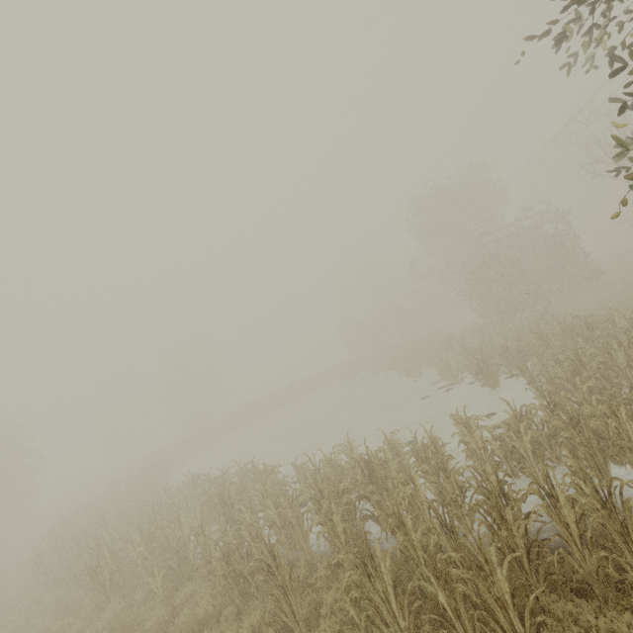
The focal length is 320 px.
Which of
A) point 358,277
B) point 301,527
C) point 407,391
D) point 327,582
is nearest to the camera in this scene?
point 327,582

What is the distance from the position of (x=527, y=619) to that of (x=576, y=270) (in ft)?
76.4

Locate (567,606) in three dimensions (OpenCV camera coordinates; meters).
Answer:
(3.08, 3.57, 3.89)

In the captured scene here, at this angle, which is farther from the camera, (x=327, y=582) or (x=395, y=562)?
(x=327, y=582)

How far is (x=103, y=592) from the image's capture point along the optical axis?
30.8 feet

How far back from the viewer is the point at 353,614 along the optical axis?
4.86 meters

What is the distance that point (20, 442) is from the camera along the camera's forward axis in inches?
1252

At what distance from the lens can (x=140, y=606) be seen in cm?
870

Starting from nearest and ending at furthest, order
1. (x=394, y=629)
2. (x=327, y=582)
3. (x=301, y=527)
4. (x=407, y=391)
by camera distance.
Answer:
(x=394, y=629), (x=327, y=582), (x=301, y=527), (x=407, y=391)

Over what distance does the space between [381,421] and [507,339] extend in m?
7.62

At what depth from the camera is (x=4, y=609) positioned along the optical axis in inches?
484

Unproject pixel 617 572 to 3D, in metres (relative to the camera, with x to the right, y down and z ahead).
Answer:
(4.16, 3.53, 4.37)

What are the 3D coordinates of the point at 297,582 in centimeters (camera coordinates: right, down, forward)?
(-40, 552, 658)

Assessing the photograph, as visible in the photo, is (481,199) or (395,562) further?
(481,199)

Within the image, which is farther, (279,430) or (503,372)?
(279,430)

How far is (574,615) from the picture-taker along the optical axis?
4031mm

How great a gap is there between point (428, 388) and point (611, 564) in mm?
15350
